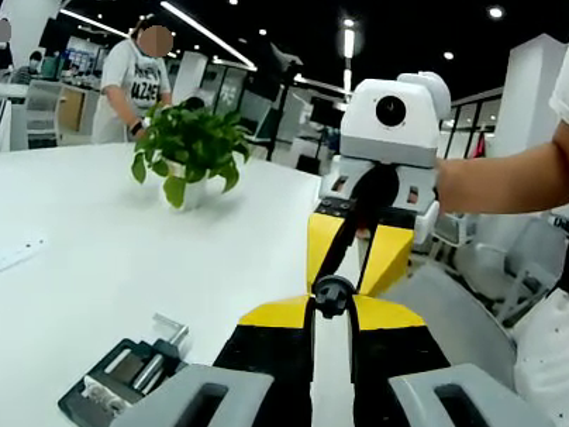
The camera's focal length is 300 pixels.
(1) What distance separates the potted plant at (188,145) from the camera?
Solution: The camera sees the potted plant at (188,145) at a depth of 29.2 inches.
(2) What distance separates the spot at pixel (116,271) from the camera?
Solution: The camera sees the spot at pixel (116,271) at a depth of 18.1 inches.
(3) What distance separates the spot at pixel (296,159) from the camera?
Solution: The camera sees the spot at pixel (296,159) at a depth of 206.2 inches.
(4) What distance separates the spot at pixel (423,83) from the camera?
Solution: The camera sees the spot at pixel (423,83) at a depth of 8.3 inches.
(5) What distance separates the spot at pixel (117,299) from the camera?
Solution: The camera sees the spot at pixel (117,299) at a depth of 15.7 inches.
